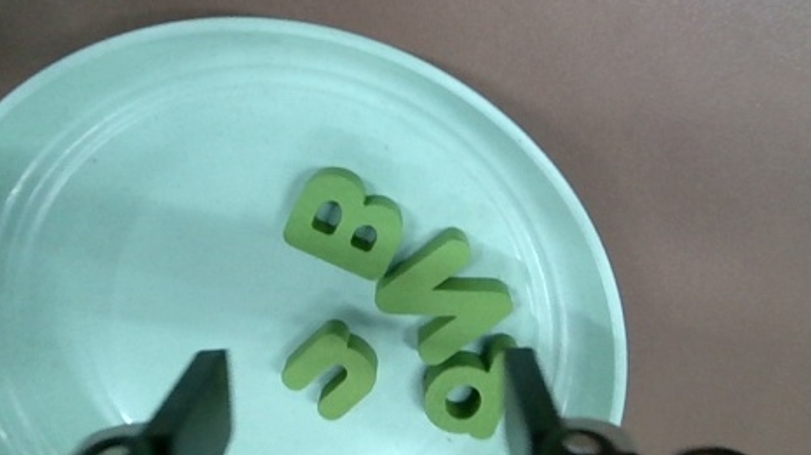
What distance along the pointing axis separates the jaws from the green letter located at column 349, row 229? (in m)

0.029 m

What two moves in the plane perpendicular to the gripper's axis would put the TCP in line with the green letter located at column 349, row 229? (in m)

left: 0.006 m / up: 0.028 m

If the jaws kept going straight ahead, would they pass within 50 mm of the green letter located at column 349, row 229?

yes

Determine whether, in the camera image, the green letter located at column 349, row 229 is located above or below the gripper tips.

above

